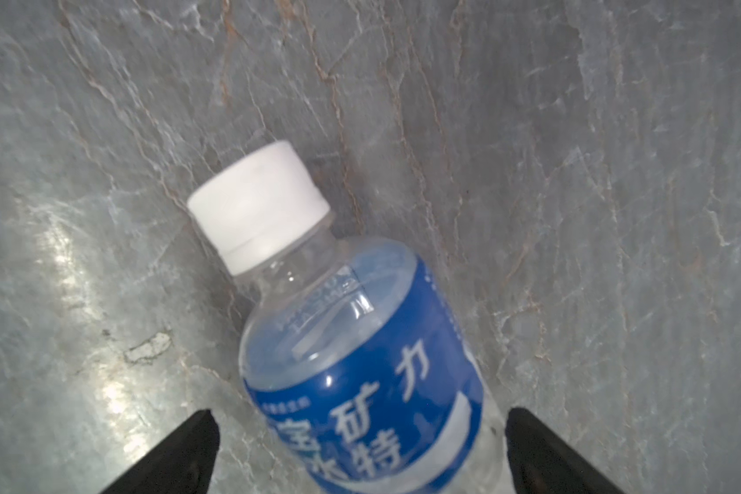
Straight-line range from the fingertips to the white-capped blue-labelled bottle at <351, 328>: 4.4 cm.
